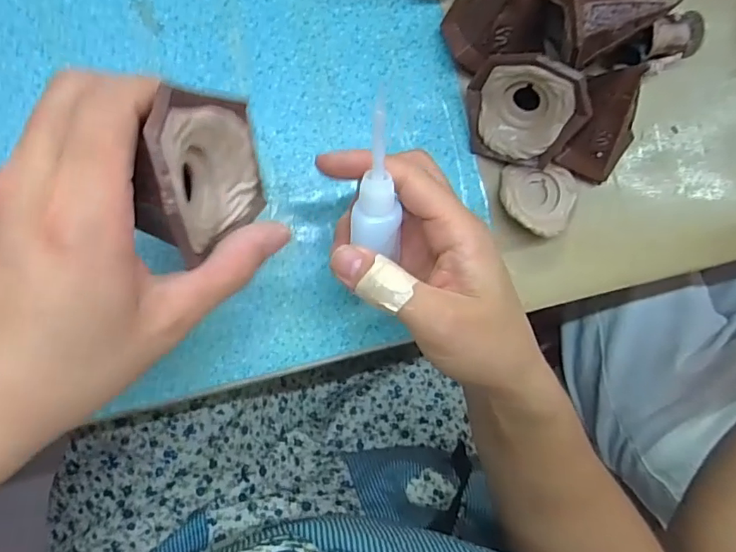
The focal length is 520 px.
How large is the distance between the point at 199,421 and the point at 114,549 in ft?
0.359

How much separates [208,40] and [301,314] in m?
0.173

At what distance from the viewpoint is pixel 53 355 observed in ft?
0.487

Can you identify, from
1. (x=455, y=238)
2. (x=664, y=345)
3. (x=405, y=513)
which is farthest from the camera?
(x=664, y=345)

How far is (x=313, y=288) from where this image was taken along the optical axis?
1.002ft

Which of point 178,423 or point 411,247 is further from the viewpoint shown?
point 178,423

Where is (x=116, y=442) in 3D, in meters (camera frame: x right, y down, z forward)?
(-0.184, 0.121, 0.358)

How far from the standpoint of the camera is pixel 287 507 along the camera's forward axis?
1.238ft

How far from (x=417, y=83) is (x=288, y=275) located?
145 mm

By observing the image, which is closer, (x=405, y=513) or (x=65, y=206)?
(x=65, y=206)

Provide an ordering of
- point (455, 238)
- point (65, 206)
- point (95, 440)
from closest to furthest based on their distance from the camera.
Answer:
point (65, 206), point (455, 238), point (95, 440)

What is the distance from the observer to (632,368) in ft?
1.787

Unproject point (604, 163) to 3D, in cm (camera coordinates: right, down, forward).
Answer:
(14.1, -6.8, 33.4)

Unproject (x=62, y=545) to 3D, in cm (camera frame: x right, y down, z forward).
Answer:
(-24.1, 21.1, 38.0)

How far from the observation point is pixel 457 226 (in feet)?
0.777

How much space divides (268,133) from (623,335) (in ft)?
1.391

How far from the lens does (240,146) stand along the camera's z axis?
0.202m

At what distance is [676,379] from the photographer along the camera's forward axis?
526mm

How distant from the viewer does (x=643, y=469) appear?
54.1cm

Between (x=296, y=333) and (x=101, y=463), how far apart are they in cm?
19.6

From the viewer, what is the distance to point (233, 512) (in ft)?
1.213

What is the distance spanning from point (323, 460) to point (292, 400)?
0.062 metres
